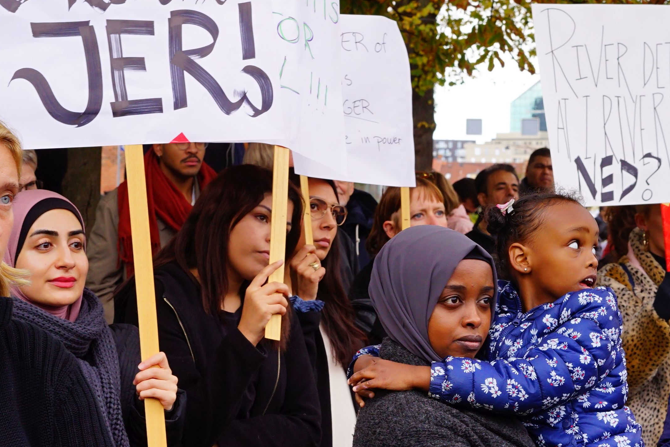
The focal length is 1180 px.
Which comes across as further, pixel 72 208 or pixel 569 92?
pixel 569 92

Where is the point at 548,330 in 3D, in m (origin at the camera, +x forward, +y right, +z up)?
(3.01, 0.55, -0.27)

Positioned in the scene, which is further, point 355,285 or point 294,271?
point 355,285

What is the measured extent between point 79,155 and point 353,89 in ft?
13.0

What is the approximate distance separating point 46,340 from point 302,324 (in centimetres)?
177

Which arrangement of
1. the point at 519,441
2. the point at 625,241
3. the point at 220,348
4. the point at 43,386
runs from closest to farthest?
1. the point at 43,386
2. the point at 519,441
3. the point at 220,348
4. the point at 625,241

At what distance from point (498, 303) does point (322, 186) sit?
1.57m

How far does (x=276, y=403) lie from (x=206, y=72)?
1.05m

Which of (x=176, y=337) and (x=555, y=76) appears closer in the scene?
(x=176, y=337)

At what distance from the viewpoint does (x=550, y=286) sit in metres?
3.23

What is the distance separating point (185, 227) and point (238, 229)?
8.1 inches

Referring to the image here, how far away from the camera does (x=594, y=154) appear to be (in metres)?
4.43

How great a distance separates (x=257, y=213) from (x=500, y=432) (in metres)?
1.34

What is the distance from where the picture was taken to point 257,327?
11.1 ft

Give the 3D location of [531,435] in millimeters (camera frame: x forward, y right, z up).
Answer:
(2844, 476, -514)

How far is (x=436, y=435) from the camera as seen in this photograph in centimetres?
253

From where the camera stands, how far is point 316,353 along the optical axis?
4.17 m

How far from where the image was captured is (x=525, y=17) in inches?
470

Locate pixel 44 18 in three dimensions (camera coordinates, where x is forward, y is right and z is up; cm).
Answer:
(323, -79, 55)

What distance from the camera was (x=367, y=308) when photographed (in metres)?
4.72

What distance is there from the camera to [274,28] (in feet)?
11.5

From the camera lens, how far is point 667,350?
15.3ft

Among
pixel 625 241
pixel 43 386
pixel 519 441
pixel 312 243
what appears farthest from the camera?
pixel 625 241
